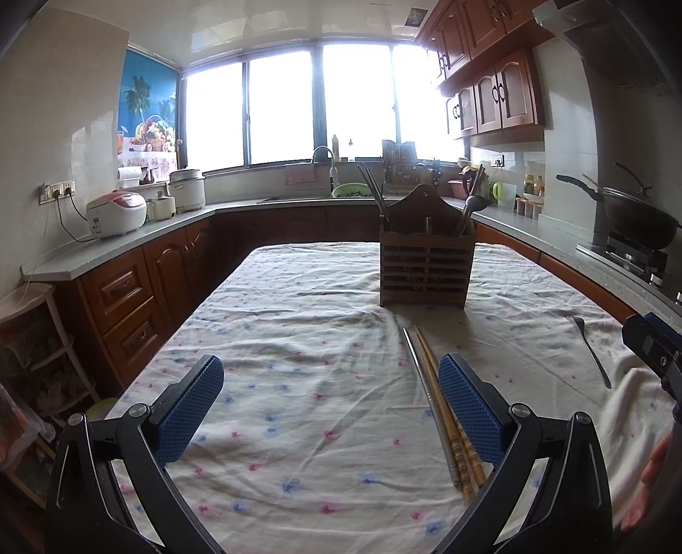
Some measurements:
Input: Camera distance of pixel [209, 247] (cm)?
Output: 150.3 centimetres
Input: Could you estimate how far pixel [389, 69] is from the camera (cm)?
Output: 174.0 centimetres
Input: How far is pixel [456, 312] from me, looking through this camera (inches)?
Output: 14.5 inches
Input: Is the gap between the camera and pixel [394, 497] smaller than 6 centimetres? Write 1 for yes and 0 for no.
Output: 0
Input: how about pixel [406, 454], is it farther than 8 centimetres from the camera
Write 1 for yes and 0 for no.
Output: 1
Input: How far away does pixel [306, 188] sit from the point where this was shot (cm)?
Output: 198.2 centimetres
